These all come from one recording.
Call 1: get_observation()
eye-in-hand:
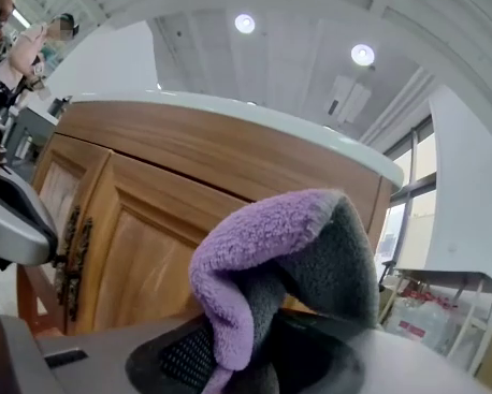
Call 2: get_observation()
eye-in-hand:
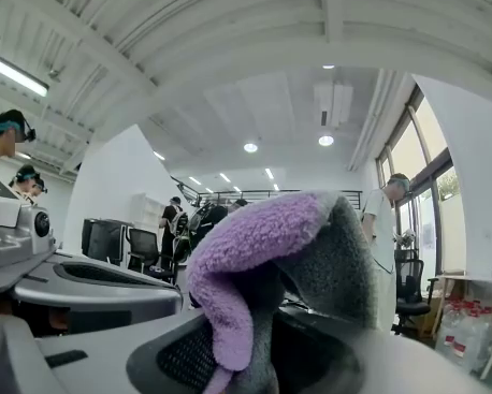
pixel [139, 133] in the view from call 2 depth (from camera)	3480 mm.
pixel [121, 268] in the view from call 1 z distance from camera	126 mm.
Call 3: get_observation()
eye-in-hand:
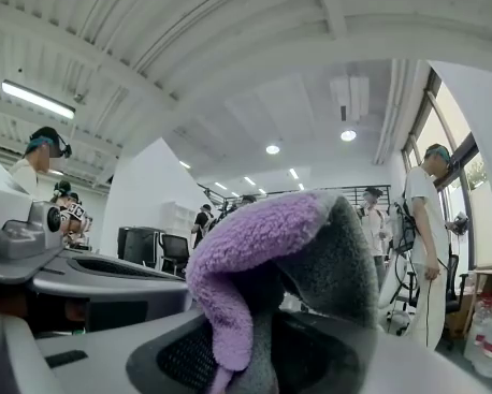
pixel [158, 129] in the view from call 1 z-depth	157 mm.
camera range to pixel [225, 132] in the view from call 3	5194 mm.
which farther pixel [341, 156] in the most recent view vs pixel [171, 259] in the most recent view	Pixel [341, 156] in the most recent view.
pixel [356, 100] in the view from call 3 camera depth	3549 mm.
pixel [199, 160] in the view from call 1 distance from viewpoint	139 mm.
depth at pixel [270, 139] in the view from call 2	5464 mm.
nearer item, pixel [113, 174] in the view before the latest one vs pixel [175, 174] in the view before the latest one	Pixel [113, 174] in the view before the latest one.
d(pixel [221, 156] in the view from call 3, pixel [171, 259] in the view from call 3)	4775 mm.
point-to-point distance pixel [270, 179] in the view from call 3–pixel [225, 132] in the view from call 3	2544 mm.
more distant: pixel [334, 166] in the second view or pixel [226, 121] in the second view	Pixel [334, 166] in the second view.
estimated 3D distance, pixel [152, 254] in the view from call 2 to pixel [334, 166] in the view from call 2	6295 mm.
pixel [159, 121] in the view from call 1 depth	161 mm.
